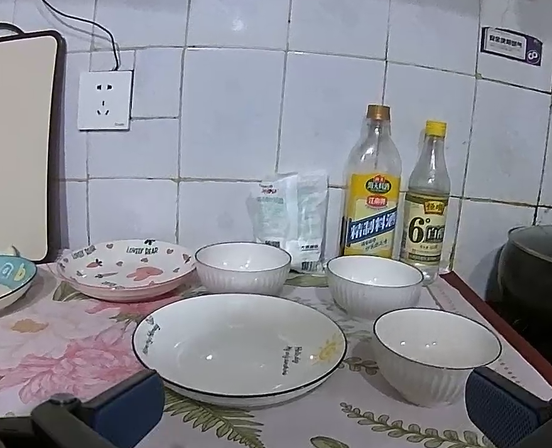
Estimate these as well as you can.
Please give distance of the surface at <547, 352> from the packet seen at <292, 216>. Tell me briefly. 40.5 cm or so.
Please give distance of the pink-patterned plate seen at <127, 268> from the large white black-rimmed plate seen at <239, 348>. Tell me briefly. 27.3 cm or so.
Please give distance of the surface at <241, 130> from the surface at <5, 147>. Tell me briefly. 37.5 cm or so.
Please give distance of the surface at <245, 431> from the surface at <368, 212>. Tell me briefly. 40.0 cm or so.
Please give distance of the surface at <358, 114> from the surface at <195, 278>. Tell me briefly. 33.9 cm or so.
